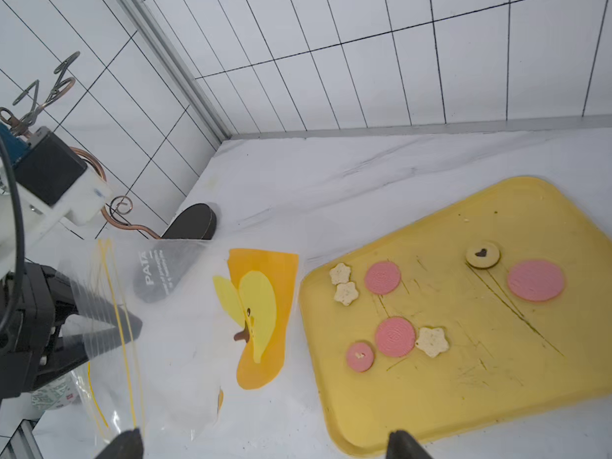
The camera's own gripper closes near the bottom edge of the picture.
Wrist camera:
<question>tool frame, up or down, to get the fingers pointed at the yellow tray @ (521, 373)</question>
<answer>You'd move down.</answer>
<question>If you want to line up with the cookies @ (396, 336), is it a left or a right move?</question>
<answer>Easy: right.</answer>
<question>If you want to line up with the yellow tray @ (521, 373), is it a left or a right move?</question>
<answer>Easy: right.</answer>
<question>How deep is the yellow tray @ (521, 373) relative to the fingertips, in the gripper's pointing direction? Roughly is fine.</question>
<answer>It's 6 inches.</answer>
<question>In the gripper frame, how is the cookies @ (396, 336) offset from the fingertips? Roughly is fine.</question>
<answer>It's 6 inches to the right, 6 inches down and 9 inches forward.</answer>
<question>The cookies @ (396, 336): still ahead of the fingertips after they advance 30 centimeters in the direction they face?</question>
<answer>No.</answer>
